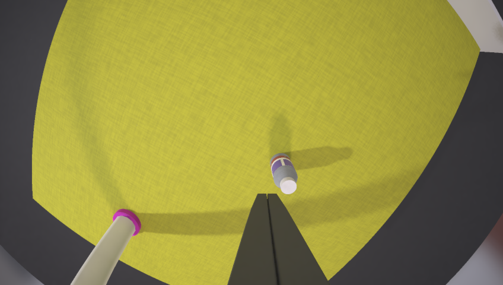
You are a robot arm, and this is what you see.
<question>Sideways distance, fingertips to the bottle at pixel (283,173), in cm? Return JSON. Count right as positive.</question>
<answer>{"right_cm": 5}</answer>
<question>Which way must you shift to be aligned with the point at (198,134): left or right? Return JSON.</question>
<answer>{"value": "left"}</answer>
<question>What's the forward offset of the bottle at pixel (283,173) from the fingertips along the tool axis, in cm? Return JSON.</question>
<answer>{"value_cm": 25}</answer>
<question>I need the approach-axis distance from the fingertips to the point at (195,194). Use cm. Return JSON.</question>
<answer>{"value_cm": 34}</answer>
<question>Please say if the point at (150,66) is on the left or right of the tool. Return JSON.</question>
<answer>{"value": "left"}</answer>
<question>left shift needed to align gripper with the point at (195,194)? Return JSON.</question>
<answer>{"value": true}</answer>
